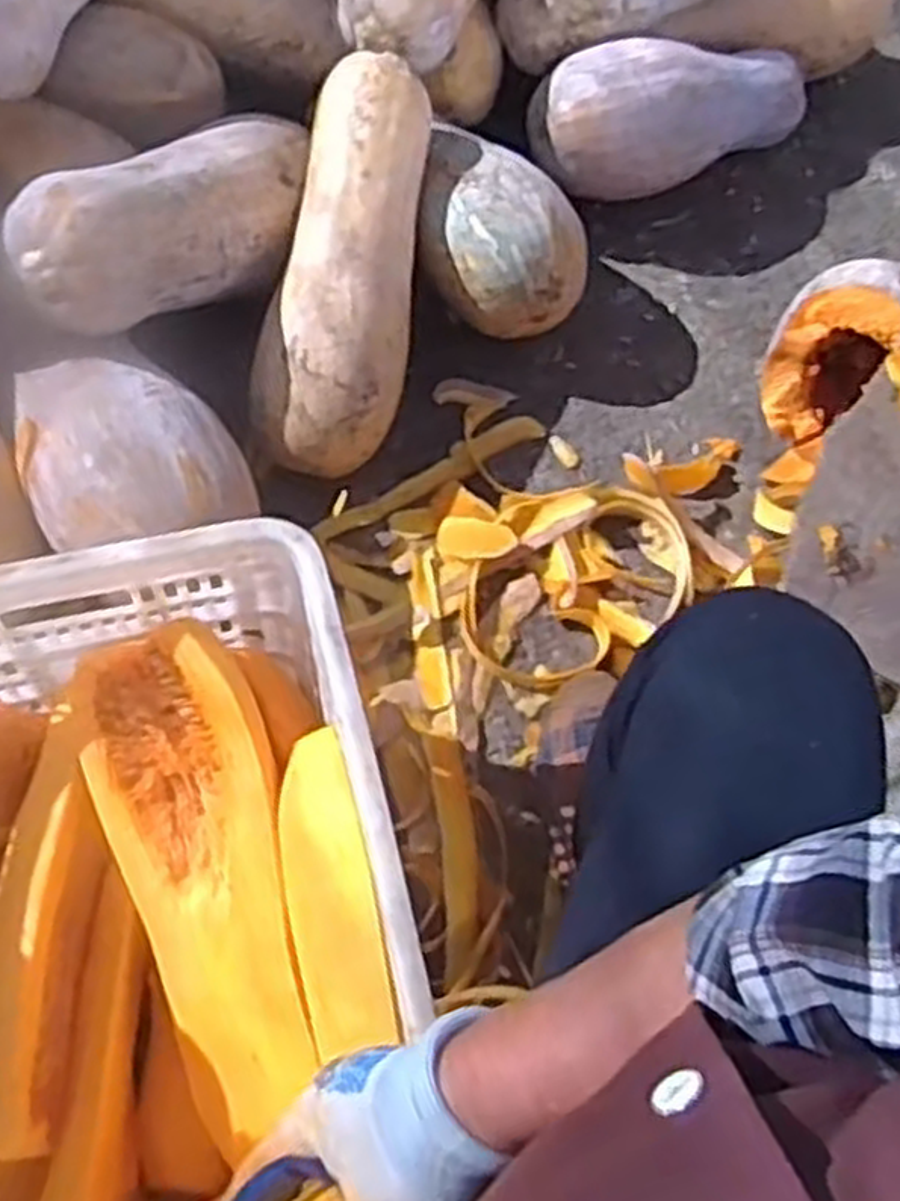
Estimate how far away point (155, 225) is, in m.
0.980
